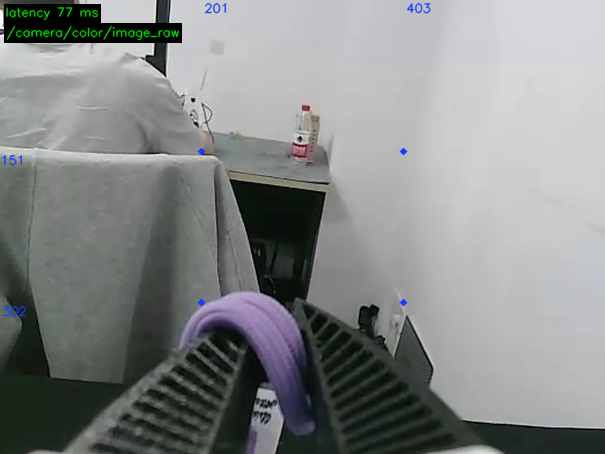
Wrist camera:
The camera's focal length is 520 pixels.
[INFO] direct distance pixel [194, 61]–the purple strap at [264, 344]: 2.020m
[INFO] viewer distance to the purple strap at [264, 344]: 0.113m
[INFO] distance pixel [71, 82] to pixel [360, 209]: 1.145m
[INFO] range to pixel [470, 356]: 1.137m
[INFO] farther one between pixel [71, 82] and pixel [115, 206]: pixel [71, 82]
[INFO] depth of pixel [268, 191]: 1.952m
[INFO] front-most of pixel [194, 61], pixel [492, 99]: pixel [492, 99]
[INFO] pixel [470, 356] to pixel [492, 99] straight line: 0.597m
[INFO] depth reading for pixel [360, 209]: 1.872m
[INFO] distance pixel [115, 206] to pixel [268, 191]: 1.206m
